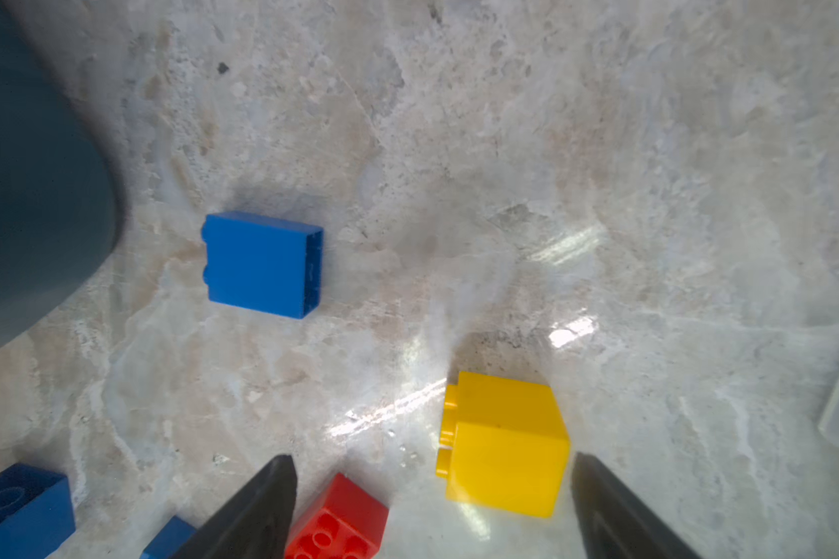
### Would cropping away the left half of the photo leave the blue lego at pixel [264, 270] in it?
No

### If a horizontal line sweeps up the photo from its bottom edge, which would it touch first, the blue lego at pixel [264, 270] or the blue brick at pixel [176, 531]?
The blue brick

### To drag the blue lego at pixel [264, 270] toward the centre of the photo, which way should it be pulled, left or right?
Right

### With pixel columns counted from the left edge, is the blue brick at pixel [176, 531]'s column minus the centre column negative or positive?
Negative

